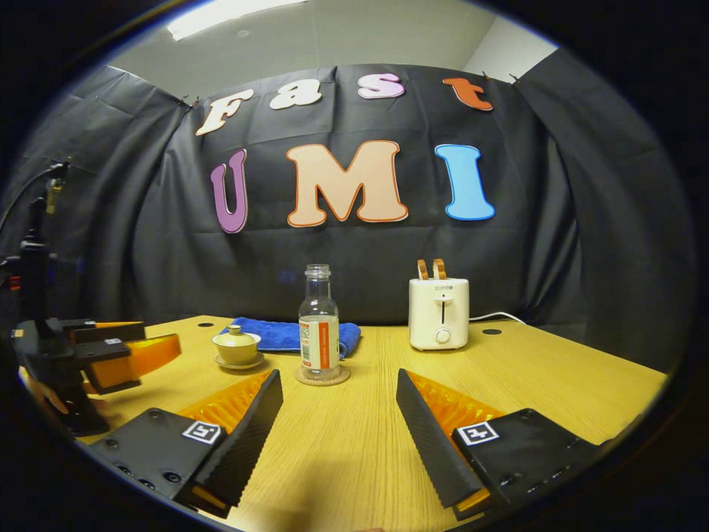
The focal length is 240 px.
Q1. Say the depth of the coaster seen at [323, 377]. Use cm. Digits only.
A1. 36.4

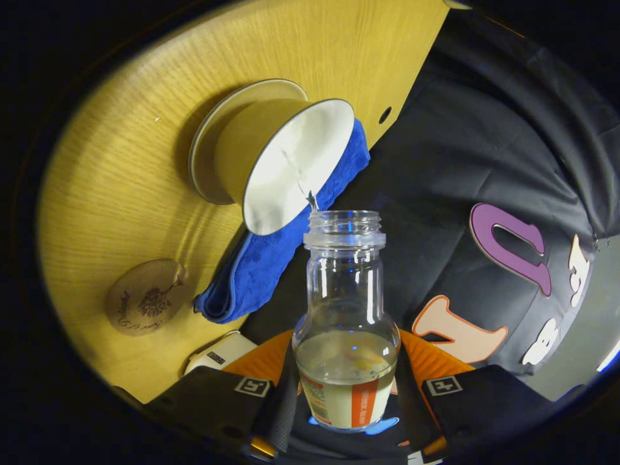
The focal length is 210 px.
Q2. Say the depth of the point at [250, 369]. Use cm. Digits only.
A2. 8.2

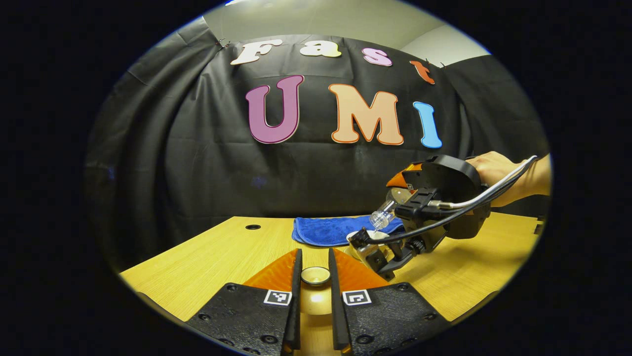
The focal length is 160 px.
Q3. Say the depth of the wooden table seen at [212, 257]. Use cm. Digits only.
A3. 23.6

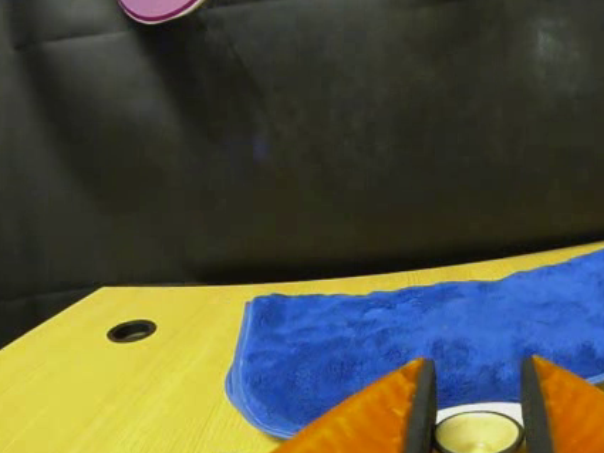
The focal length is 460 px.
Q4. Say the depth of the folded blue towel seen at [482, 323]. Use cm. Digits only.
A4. 26.3

